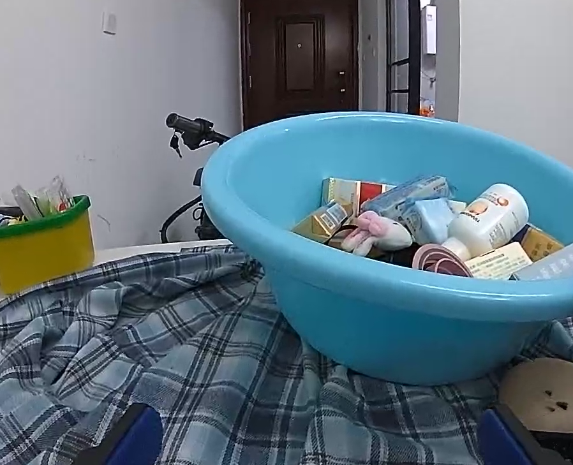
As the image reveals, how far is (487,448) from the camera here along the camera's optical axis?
8.9 cm

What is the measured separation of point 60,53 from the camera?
0.871 m

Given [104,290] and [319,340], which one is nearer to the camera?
[319,340]

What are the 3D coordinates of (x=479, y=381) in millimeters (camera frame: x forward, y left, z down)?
(222, -127, 95)

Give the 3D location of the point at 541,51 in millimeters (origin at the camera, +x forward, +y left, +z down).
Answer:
(1280, -1035, -821)

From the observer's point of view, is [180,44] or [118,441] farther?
[180,44]

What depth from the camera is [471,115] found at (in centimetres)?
141.1

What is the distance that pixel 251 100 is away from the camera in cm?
398.8

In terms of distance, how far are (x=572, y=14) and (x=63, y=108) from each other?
1.958 meters

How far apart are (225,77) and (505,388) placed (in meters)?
3.334

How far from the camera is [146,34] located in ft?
4.764

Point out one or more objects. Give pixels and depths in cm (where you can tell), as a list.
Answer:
- yellow tub [40,247]: 37.8 cm
- disc [557,400]: 16.8 cm
- basin [416,324]

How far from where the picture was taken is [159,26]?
159.6 cm

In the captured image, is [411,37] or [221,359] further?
[411,37]

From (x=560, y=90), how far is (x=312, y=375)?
5.727 feet

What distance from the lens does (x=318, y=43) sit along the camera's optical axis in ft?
12.307

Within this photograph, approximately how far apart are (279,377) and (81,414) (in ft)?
0.435

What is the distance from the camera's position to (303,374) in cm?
24.8
